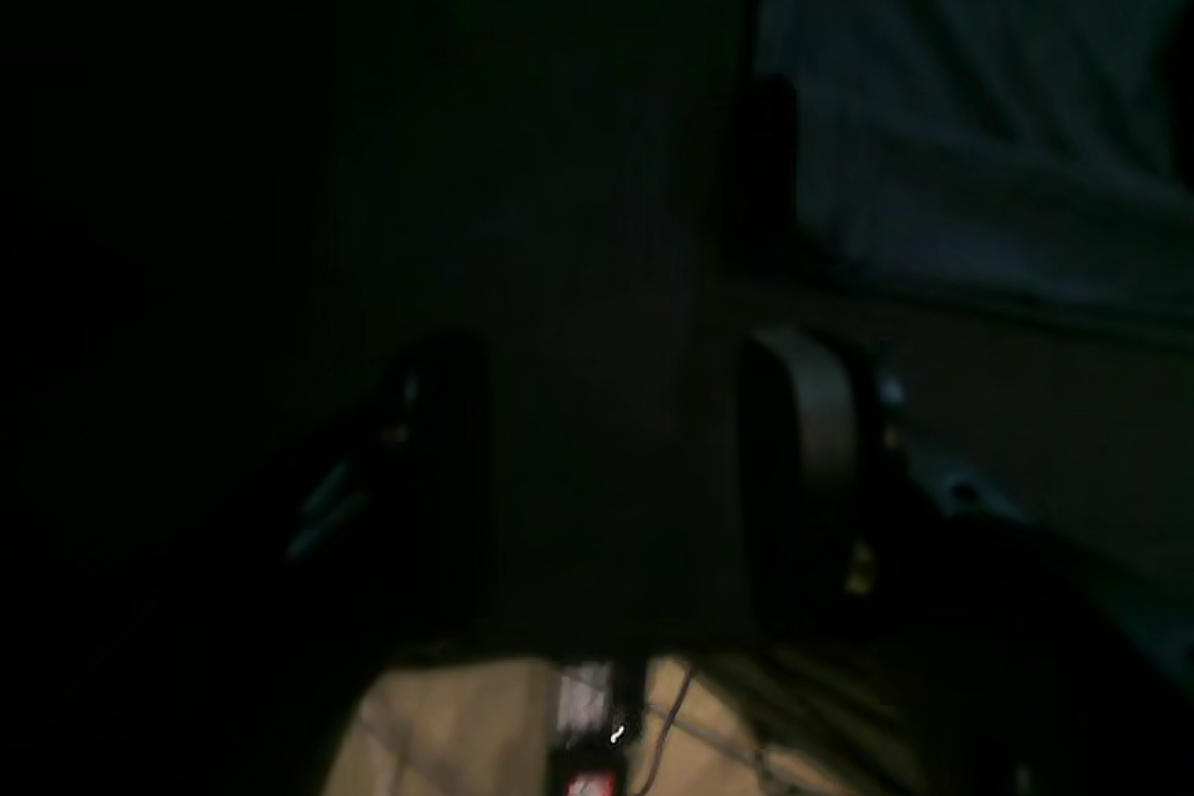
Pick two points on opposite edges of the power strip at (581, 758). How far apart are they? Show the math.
True size ~ 9.9 cm
Opposite edges: (546, 756), (629, 762)
Apparent size = sqrt((629 - 546)**2 + (762 - 756)**2) = 83 px
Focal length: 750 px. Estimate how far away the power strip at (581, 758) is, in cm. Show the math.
Distance from the camera = focal length * true size / apparent size = 750 * 9.9 / 83 = 89.5 cm
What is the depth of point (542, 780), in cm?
90.2
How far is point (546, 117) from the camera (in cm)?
18.5
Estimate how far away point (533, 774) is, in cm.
91.9
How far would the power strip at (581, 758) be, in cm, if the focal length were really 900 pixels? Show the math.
Distance from the camera = focal length * true size / apparent size = 900 * 9.9 / 83 = 107.3 cm
